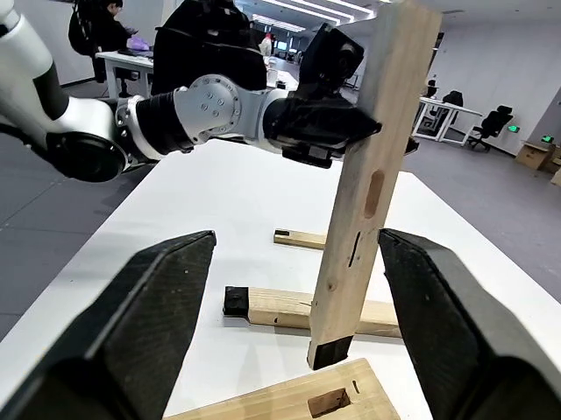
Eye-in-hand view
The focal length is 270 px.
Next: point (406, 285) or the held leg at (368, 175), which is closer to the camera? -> point (406, 285)
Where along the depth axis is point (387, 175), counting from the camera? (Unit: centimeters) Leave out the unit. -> 17.7
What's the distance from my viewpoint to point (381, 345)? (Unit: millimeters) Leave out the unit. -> 290
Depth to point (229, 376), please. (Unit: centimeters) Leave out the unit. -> 23.6
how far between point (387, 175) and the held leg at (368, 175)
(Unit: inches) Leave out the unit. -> 0.5
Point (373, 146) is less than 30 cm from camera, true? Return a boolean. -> true
